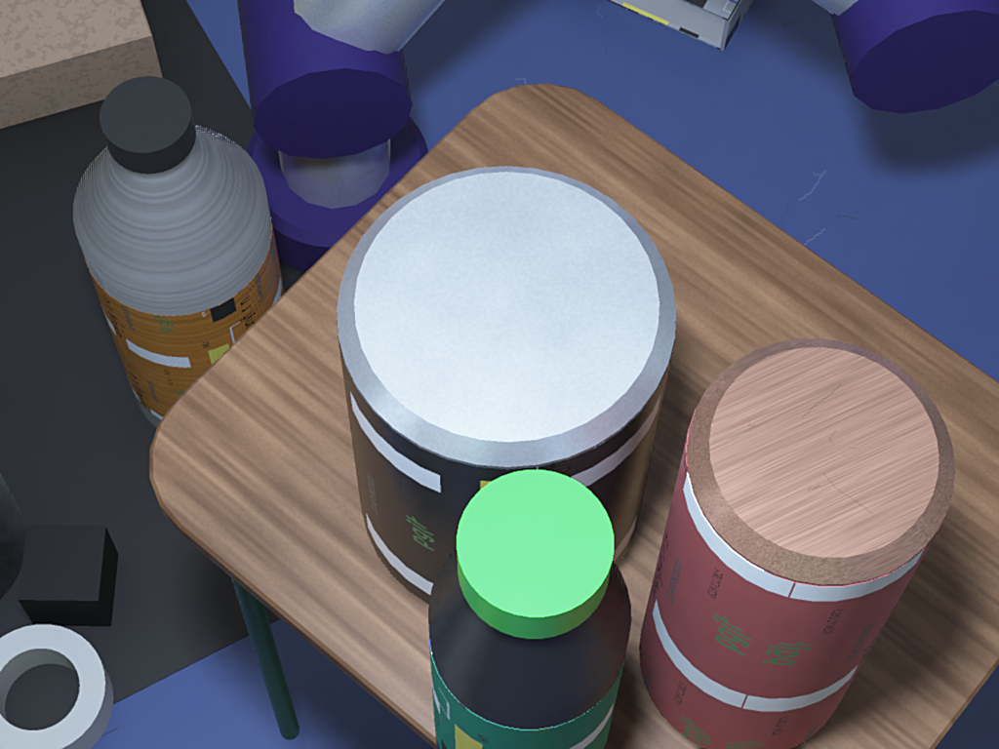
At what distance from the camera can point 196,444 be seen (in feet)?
1.753

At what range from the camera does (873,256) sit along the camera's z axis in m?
0.855

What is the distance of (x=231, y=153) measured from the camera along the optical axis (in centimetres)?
69.9

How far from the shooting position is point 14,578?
2.572 ft

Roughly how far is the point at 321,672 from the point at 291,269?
17.9cm

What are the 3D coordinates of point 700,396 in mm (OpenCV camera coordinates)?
(55, 6, 542)

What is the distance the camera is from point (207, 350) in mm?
737

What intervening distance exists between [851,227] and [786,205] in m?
0.029

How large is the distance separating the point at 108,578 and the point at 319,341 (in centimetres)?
26.1

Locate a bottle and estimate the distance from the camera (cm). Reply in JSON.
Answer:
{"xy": [529, 620], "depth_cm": 37.5}

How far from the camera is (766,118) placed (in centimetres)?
88.5

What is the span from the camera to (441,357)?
42.4 centimetres

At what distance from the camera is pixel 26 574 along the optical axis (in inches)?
29.72

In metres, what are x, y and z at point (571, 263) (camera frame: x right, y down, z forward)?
(0.016, -0.024, 0.434)

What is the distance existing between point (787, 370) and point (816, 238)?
1.550 ft

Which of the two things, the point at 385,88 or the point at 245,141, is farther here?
the point at 245,141

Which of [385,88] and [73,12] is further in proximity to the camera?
[73,12]

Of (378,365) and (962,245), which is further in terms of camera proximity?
(962,245)
